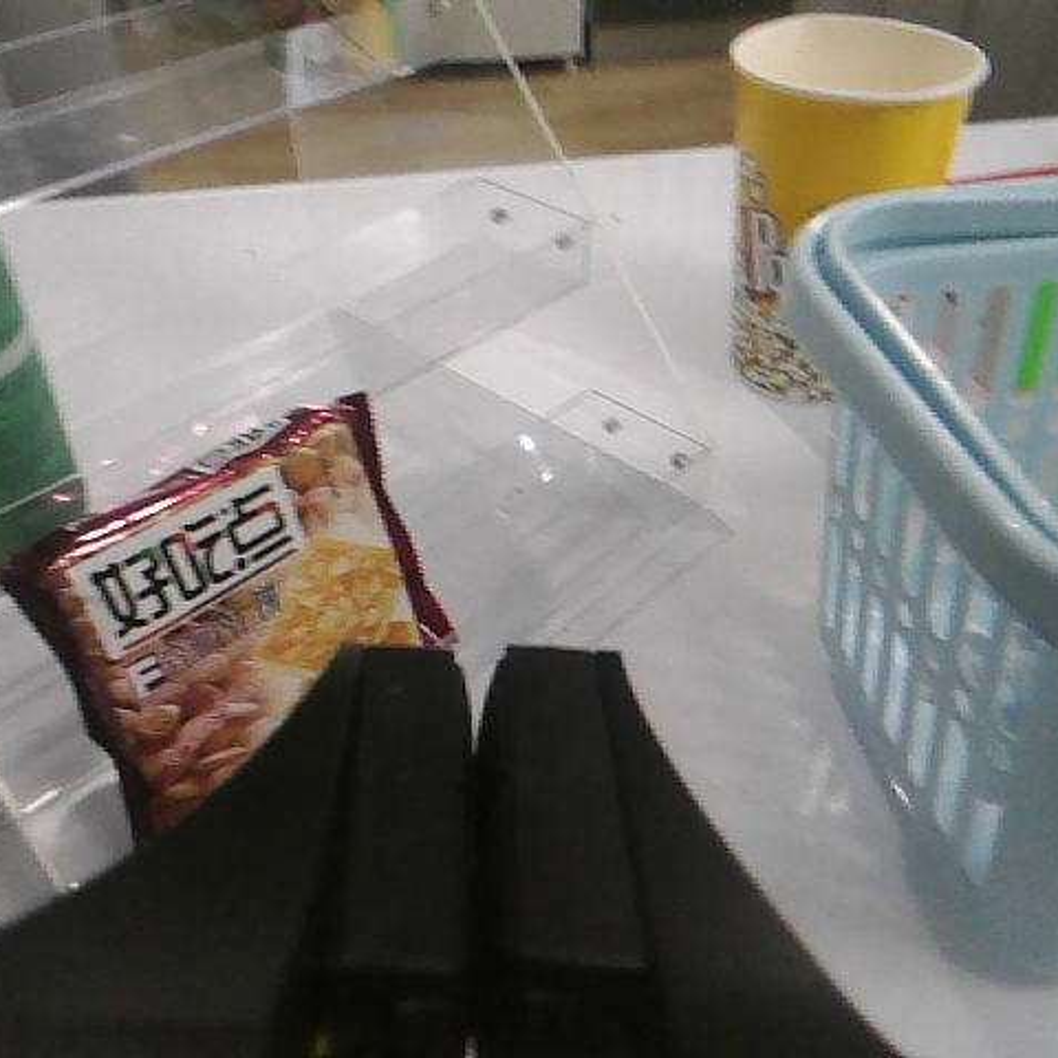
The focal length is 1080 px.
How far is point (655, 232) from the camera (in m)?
0.79
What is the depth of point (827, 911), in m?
0.38
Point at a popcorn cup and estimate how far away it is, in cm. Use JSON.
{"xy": [854, 100], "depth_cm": 49.6}
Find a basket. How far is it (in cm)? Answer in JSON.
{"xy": [995, 329], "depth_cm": 41.1}
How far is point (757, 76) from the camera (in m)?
0.52
